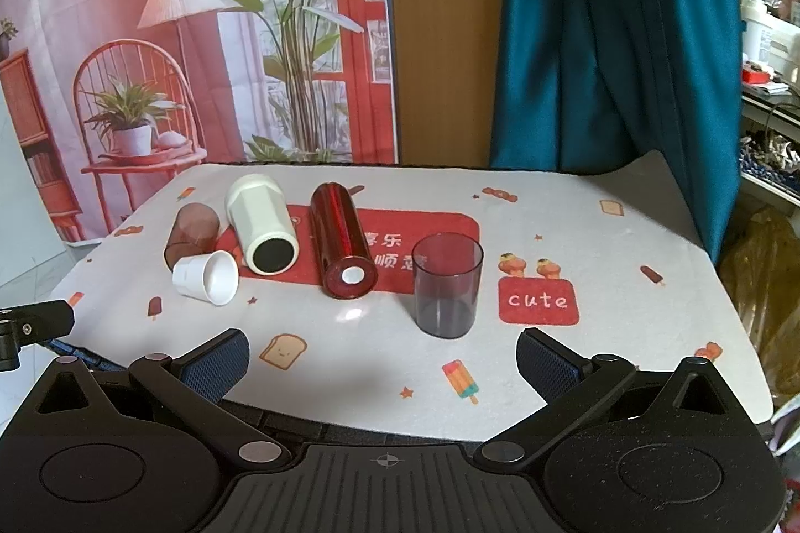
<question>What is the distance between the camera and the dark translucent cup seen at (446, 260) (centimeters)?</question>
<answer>The depth is 41.1 centimeters.</answer>
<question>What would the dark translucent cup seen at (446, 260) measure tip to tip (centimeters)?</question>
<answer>10.7 centimeters, roughly.</answer>
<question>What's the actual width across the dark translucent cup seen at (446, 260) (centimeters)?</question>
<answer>About 6.3 centimeters across.</answer>
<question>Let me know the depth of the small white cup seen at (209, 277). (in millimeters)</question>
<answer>Its depth is about 455 millimeters.</answer>
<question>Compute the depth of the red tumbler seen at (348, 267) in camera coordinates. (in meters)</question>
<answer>0.457 meters, roughly.</answer>
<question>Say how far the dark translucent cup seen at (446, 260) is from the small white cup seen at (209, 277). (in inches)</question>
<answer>Around 10.7 inches, point to point.</answer>
